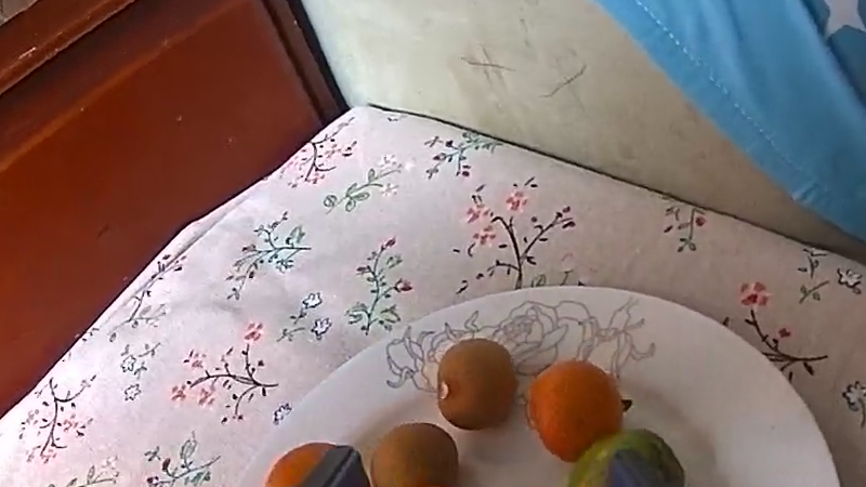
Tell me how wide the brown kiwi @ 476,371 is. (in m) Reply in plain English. To fit around the brown kiwi @ 476,371, the fingers should spread 0.026 m.
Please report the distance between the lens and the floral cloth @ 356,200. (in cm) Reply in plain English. In camera coordinates, the floral cloth @ 356,200 has a depth of 40.1 cm.
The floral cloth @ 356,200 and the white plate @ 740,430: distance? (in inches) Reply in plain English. From the floral cloth @ 356,200 to the white plate @ 740,430 it is 9.4 in.
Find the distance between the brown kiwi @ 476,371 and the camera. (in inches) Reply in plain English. Along the camera's viewing axis, the brown kiwi @ 476,371 is 10.3 in out.
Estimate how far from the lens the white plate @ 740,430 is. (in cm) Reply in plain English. The distance from the camera to the white plate @ 740,430 is 22.8 cm.
